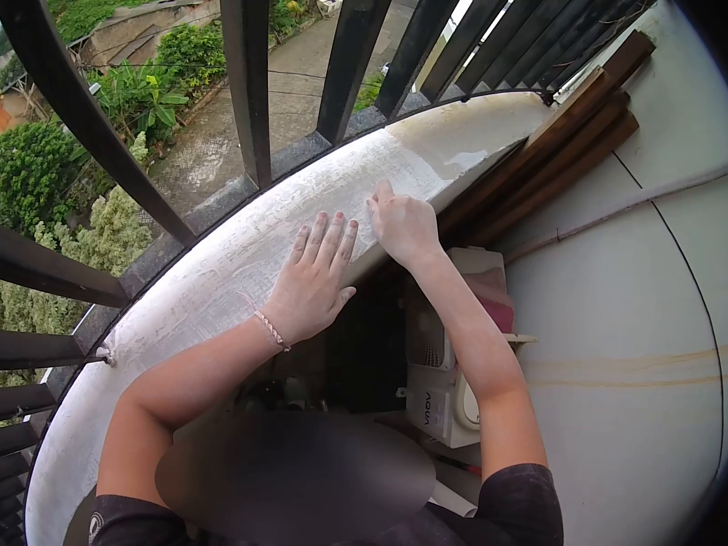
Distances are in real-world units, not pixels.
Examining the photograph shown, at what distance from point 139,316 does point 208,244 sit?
0.151m

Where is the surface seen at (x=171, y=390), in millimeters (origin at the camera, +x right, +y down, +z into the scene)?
(-209, 132, 236)

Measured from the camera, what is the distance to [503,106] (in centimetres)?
61.3

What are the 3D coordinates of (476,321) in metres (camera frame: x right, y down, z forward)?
(0.142, 0.060, 0.329)

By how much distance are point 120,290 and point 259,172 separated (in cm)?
21.6

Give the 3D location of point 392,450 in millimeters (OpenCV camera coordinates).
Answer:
(187, 1017, 1371)

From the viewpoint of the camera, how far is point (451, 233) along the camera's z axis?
1021mm

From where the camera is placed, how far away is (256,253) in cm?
36.1

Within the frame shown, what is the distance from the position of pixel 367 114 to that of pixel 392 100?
47 mm

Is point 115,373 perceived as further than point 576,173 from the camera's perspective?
No

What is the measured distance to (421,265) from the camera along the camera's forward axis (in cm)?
34.9

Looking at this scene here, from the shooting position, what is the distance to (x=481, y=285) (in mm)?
886

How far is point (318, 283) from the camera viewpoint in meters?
0.340

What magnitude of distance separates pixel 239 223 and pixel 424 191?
0.300 meters

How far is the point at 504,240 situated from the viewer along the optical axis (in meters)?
0.997

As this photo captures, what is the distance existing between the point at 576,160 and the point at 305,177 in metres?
0.886

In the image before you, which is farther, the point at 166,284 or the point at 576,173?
the point at 576,173

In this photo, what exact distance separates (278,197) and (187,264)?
166mm

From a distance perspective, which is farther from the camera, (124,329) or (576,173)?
(576,173)

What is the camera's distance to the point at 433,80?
0.378m

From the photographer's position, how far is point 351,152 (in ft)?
1.455
